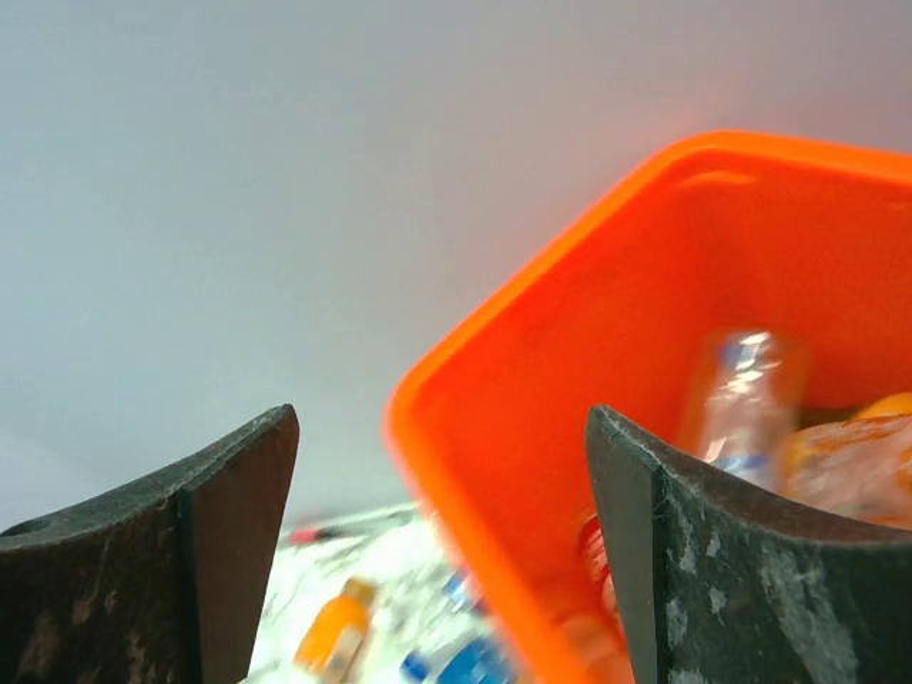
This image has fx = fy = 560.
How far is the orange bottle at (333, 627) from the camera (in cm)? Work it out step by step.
True size ≈ 6.3 cm
Opposite edges: (317, 618), (362, 642)
Size in the image = √((362 − 317)² + (642 − 618)²) = 51 px
Distance from the camera = focal length × true size / size in the image = 560 × 6.3 / 51 = 69.2 cm
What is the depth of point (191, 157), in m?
0.43
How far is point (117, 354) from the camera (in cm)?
61.0
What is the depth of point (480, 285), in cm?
50.1
